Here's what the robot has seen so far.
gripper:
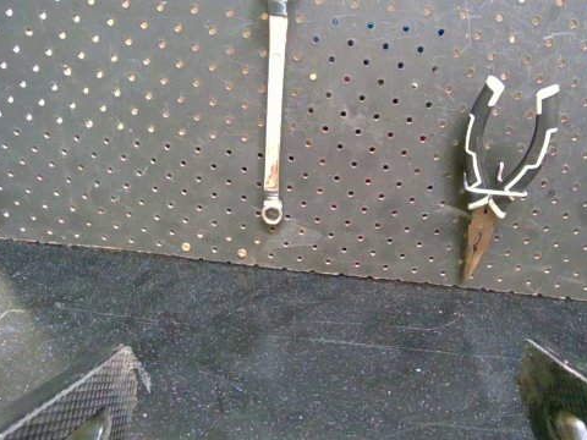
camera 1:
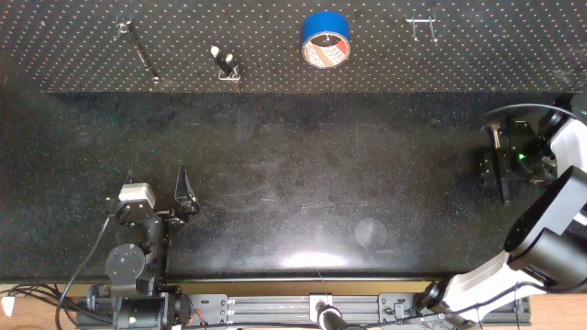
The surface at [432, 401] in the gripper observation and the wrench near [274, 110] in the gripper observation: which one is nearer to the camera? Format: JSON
{"estimate": "surface at [432, 401] in the gripper observation"}

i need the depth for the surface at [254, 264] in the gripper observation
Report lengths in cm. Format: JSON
{"estimate_cm": 37.1}

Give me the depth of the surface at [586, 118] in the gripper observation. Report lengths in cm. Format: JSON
{"estimate_cm": 28.6}

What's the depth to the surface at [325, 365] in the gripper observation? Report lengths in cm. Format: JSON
{"estimate_cm": 27.5}

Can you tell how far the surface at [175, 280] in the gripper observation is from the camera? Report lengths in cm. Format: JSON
{"estimate_cm": 34.8}

